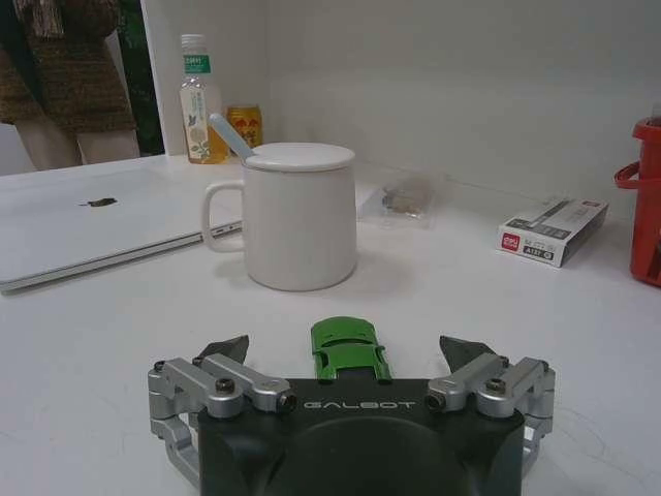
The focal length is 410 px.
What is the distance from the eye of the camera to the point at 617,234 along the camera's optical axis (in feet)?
1.321

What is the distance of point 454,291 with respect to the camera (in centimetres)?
30.3

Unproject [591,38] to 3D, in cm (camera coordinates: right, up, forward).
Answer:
(27.9, 22.4, 42.3)

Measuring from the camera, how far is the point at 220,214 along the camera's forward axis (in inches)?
16.98

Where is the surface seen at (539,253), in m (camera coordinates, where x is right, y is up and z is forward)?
(0.183, -0.002, 0.345)

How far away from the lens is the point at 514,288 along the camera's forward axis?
0.306 m

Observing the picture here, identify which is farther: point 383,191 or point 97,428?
point 383,191

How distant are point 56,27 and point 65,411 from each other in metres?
1.166

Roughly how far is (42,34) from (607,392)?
1317 millimetres

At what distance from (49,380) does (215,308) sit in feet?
0.336

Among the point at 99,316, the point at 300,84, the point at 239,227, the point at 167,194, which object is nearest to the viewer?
the point at 99,316

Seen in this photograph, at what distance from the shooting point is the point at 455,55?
1.762 ft

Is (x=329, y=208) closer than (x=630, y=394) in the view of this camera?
No

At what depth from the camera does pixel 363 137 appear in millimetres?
705

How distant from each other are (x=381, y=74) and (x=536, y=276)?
44.1cm

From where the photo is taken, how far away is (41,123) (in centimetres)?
112.7

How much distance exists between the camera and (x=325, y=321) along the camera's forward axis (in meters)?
0.240

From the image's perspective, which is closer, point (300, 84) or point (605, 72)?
point (605, 72)

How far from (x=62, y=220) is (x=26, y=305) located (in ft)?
0.523

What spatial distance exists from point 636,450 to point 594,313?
0.117 meters

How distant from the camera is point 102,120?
3.853ft

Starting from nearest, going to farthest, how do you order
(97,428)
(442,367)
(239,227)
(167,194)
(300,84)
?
(97,428) → (442,367) → (239,227) → (167,194) → (300,84)

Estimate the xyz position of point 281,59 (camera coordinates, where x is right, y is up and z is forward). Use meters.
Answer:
(-0.089, 0.386, 0.813)
